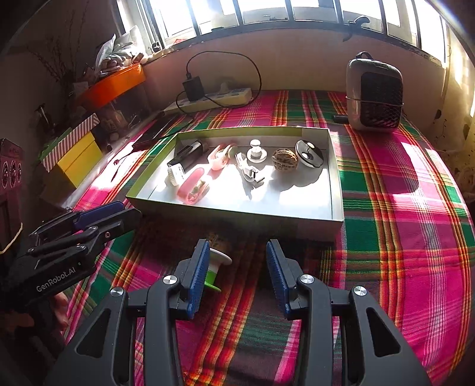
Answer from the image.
> Please check if the walnut seen at column 285, row 159's width goes beyond 5 cm.
No.
> What's the 3D distance the pink case seen at column 193, row 186 to the small heater seen at column 375, row 95 in centimeters? Number only.
31.2
> At what distance from the camera does the small heater seen at column 375, row 95 appear in centimeters? Number only.
19.2
